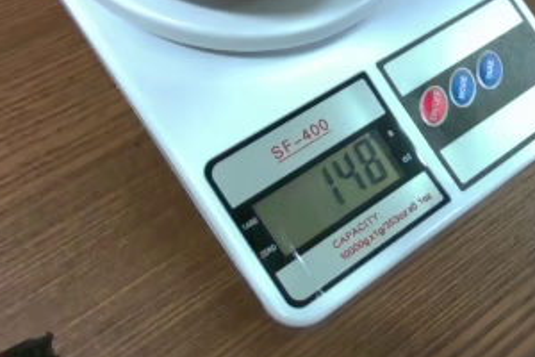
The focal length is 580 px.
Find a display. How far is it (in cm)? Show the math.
Position in the image: (339, 181)
Edge pixels: (269, 230), (387, 151)
Apparent span = √((387 − 269)² + (230 − 151)²) = 142 px
Physical span ≈ 5.0 cm
Distance from the camera = focal length × physical span / apparent span = 580 × 5.0 / 142 = 20.4 cm
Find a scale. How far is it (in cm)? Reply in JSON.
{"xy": [348, 100], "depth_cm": 20.5}
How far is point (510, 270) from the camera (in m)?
0.222
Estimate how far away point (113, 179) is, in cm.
20.3
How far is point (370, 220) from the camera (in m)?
0.198
